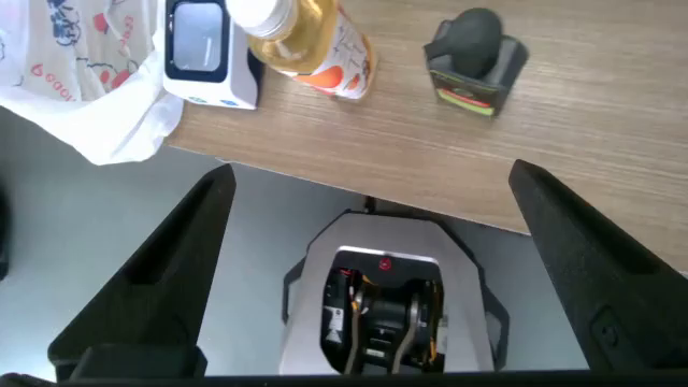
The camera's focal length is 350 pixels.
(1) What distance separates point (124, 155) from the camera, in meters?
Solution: 0.454 m.
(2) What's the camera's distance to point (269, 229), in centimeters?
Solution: 123.3 cm.
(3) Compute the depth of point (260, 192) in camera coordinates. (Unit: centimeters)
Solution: 124.6 cm.
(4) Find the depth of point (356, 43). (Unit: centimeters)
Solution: 28.8 cm.
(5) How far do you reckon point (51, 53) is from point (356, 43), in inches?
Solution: 17.1 in.
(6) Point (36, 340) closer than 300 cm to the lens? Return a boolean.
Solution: True
